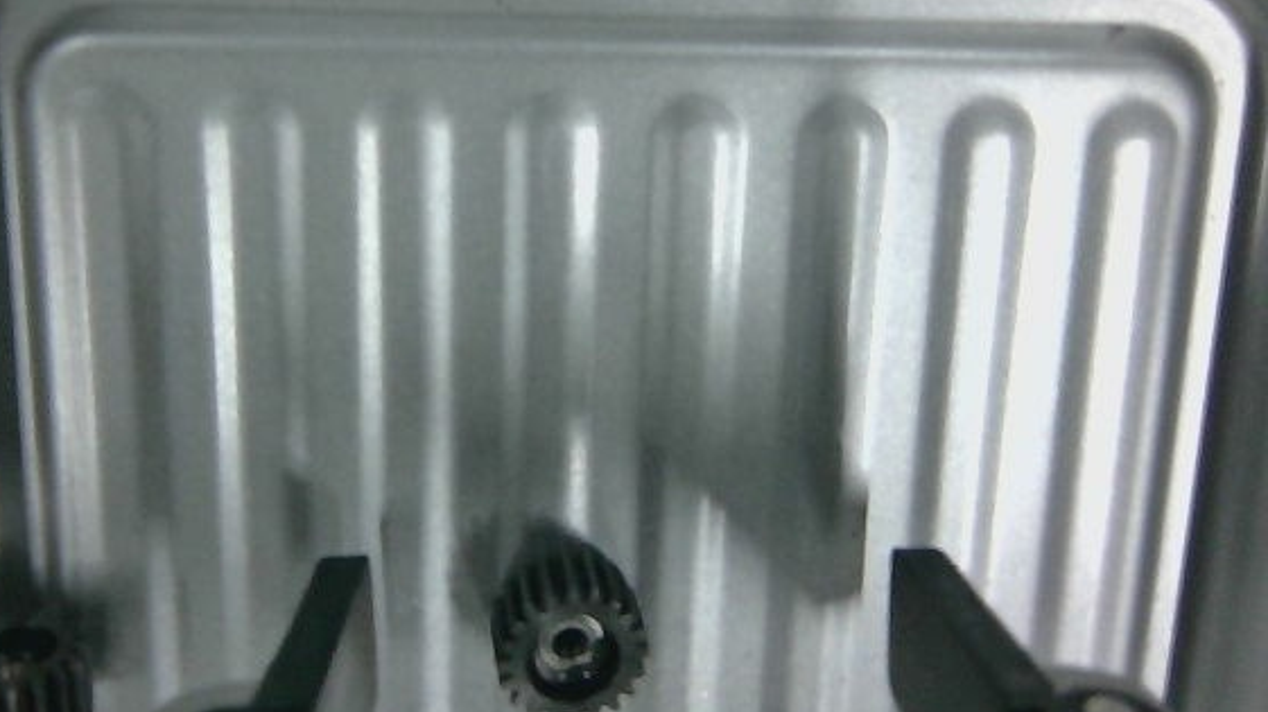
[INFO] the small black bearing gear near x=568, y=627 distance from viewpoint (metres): 0.148
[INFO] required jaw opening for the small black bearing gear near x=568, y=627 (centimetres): 2.1
